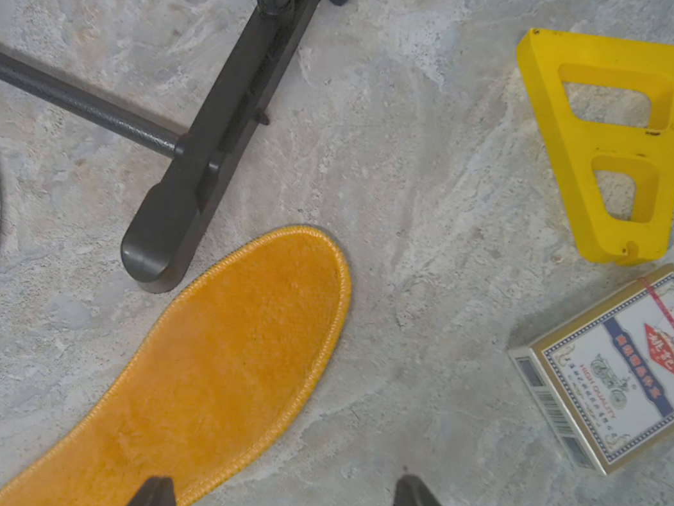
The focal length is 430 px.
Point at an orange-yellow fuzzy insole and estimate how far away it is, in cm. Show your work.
Position in the image: (214, 387)
Endpoints: (100, 400), (197, 497)
Span in pixels = √((197 − 100)² + (497 − 400)²) = 137 px
Actual span ≈ 6.2 cm
Distance = focal length × actual span ÷ span in pixels = 430 × 6.2 ÷ 137 = 19.5 cm
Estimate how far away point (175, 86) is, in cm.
25.5
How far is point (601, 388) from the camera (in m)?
0.201
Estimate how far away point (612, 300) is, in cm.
21.2
